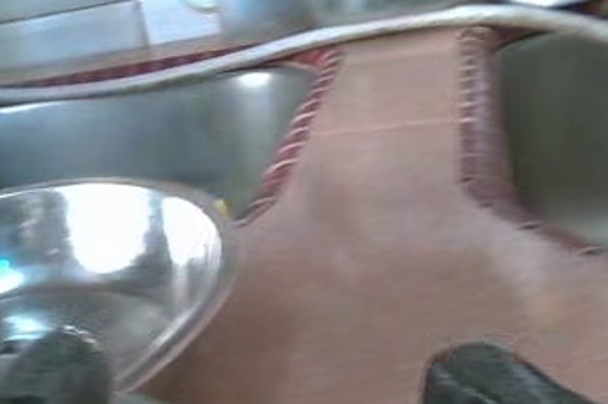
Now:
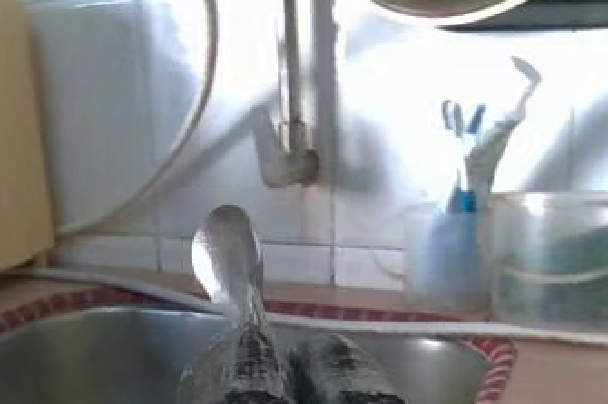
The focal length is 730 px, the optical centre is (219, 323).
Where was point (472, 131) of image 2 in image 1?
out of view
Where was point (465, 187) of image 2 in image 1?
out of view
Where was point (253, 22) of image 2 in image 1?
out of view
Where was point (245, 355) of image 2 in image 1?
on the gripper
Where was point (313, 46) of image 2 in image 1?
out of view
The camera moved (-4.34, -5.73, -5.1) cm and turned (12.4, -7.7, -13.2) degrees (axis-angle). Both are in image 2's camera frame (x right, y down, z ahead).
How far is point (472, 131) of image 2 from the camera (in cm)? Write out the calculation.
Match in image 1: out of view, so can't triangulate
Estimated depth ≈ 50.7 cm
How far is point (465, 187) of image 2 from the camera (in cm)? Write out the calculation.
Match in image 1: out of view, so can't triangulate
Estimated depth ≈ 53.1 cm
